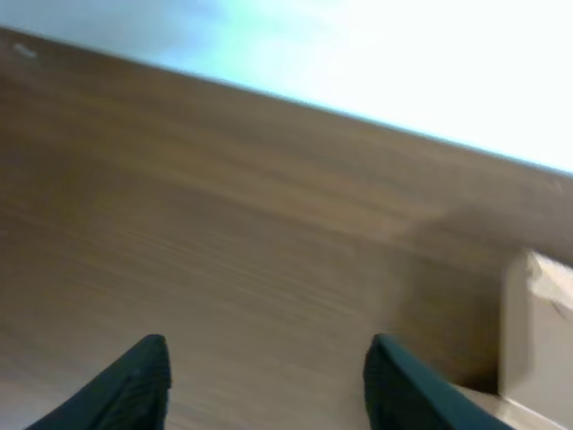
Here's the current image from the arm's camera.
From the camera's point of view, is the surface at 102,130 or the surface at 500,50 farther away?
That would be the surface at 102,130.
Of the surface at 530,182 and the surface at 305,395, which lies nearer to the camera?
I'd say the surface at 305,395.
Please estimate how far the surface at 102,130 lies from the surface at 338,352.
It comes to 40.6 centimeters.
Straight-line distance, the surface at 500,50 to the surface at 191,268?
Estimated: 37.4 centimeters.
